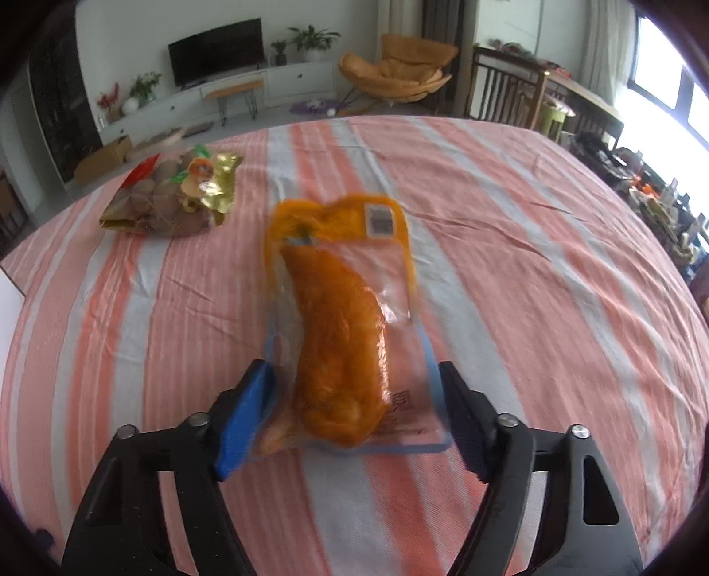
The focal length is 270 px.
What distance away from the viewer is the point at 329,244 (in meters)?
0.131

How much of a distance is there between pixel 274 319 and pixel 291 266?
2.5 centimetres

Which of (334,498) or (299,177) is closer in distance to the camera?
(334,498)

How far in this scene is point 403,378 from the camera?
0.330ft

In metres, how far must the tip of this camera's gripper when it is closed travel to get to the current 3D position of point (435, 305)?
0.051

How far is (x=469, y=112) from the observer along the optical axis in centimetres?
170.1

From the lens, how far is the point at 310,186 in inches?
7.52

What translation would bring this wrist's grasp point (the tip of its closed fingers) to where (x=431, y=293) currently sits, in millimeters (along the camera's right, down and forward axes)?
(39, -36, 5)

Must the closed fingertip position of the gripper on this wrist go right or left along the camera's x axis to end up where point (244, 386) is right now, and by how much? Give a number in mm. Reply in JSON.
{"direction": "left", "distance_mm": 37}

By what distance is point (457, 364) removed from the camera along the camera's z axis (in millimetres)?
112

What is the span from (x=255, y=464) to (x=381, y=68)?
226.3 centimetres

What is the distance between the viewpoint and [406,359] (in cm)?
10.5

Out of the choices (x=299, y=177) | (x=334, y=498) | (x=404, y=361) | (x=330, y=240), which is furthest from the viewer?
(x=299, y=177)

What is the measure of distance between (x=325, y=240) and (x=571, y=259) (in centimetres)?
17.9

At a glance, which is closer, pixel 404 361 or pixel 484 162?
pixel 404 361

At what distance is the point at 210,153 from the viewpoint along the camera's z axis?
160mm

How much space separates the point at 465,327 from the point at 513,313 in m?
0.033

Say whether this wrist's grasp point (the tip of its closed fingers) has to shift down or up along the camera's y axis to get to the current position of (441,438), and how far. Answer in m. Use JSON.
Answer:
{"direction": "down", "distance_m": 0.019}

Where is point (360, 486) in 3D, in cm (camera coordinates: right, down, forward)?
(0.3, 7.0, 8.2)

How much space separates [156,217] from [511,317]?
23.5 centimetres

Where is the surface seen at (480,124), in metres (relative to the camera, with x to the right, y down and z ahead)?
(0.194, -0.255, 0.321)

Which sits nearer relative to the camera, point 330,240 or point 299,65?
point 330,240

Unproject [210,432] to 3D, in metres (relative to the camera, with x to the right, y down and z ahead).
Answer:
(-0.040, 0.039, 0.062)

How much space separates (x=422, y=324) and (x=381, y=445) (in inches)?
2.30

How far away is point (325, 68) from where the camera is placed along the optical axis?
71.88 inches

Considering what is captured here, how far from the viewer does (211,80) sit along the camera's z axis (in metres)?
1.723

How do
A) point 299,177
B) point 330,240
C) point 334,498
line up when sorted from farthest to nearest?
point 299,177 → point 330,240 → point 334,498
